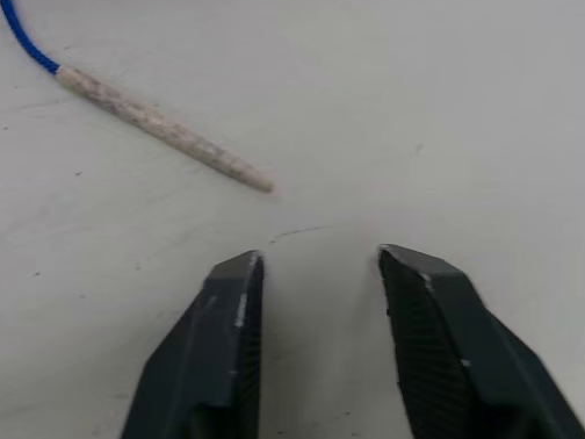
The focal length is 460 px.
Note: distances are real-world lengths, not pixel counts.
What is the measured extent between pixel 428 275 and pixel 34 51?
0.10m

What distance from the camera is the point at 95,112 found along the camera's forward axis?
0.10m

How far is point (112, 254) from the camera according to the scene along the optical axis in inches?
3.74

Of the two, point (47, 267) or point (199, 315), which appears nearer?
point (199, 315)

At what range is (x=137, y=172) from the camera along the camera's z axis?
0.327ft

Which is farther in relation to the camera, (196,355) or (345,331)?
(345,331)

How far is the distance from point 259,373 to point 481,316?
4.0 centimetres

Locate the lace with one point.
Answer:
[156, 128]

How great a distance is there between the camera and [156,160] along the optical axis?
101 mm

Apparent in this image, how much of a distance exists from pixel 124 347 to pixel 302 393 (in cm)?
3.7

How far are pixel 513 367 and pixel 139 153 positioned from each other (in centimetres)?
8.2

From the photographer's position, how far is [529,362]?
0.209 ft

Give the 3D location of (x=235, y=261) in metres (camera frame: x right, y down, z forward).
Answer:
(-0.012, 0.009, 0.092)

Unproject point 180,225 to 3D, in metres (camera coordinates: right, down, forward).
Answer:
(-0.025, 0.001, 0.099)

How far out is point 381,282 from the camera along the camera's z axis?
0.10 m

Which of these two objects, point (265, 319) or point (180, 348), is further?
point (265, 319)

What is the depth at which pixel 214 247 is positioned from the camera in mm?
100

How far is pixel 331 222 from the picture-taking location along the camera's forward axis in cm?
10.6
